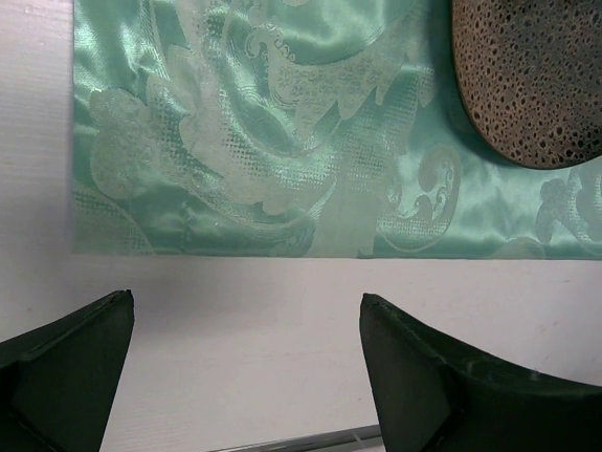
how much left or right till im lined up with the cloth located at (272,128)
A rough figure will do. Answer: My estimate is 12mm to the right.
What's the lateral misalignment of the speckled brown plate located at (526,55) relative to the jaws? A rough figure will do. Answer: Roughly 172mm to the right for the speckled brown plate.
Estimate the distance between the camera and the speckled brown plate. A rough figure will do. Answer: That's 255mm.
Forward distance along the approach axis, fingertips to the cloth? A rough figure will do. Answer: The cloth: 116mm.
